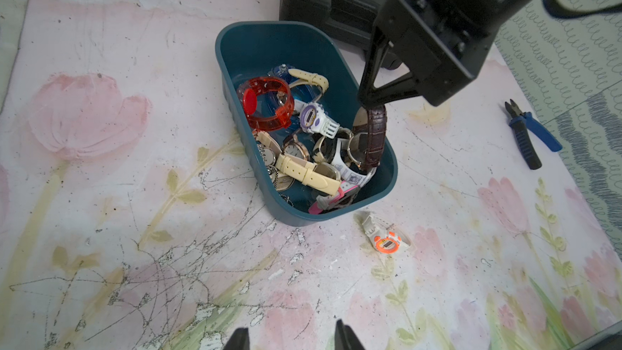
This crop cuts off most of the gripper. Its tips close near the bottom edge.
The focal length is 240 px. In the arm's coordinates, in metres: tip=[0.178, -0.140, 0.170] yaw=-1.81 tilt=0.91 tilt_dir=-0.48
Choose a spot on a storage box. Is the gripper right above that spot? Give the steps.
Storage box: at (389, 171)
Spot straight below the gripper: (246, 326)
Error right in the picture ≈ 0.149 m
Error up in the picture ≈ 0.153 m
Picture right, in the arm's axes = (cos(yaw), sin(yaw)) = (cos(-1.81), sin(-1.81)) = (-0.237, -0.972)
Picture up, in the arm's axes = (-sin(yaw), cos(yaw)) = (0.972, -0.237)
Move = error right * picture right + error up * picture up = 0.149 * (-0.237, -0.972) + 0.153 * (0.972, -0.237) = (0.113, -0.181) m
Goal = tip + move = (0.178, -0.140) + (0.113, -0.181) = (0.291, -0.321) m
Length of the move = sqrt(0.113^2 + (-0.181)^2) = 0.213 m
Lined up (within 0.02 m)? 0.213 >= 0.02, so no
